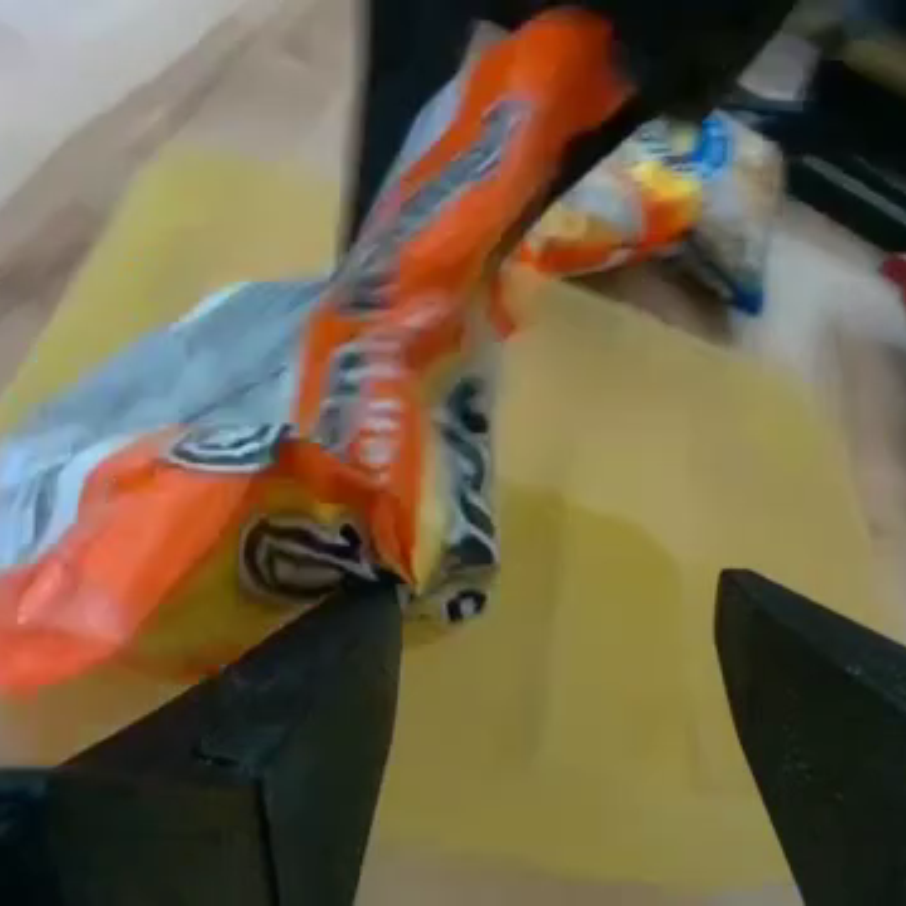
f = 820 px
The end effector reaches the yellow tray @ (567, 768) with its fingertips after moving 0.9 cm right, 8.5 cm down and 6.7 cm forward.
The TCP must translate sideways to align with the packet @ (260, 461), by 3.7 cm left.
